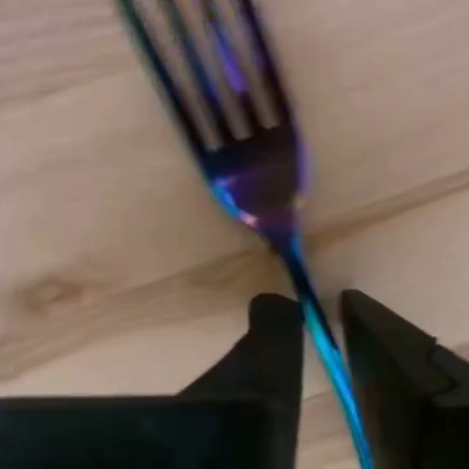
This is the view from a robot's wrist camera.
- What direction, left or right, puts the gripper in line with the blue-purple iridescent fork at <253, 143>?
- Left for the blue-purple iridescent fork at <253, 143>.
